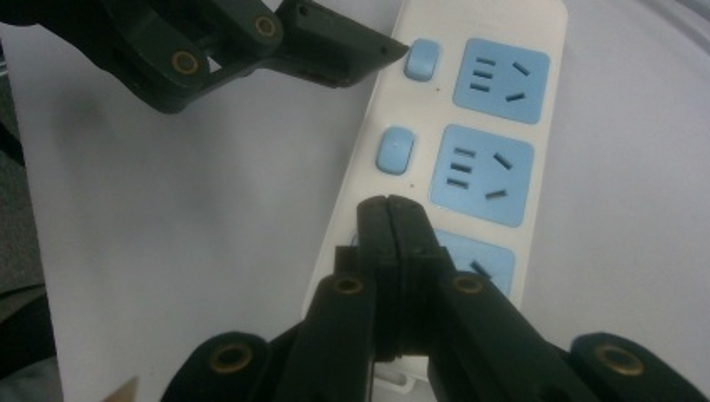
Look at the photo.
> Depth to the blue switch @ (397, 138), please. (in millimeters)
Maybe 137 mm.
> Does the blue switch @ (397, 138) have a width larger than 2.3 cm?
no
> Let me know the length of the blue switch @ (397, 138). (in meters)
Roughly 0.018 m at its longest.
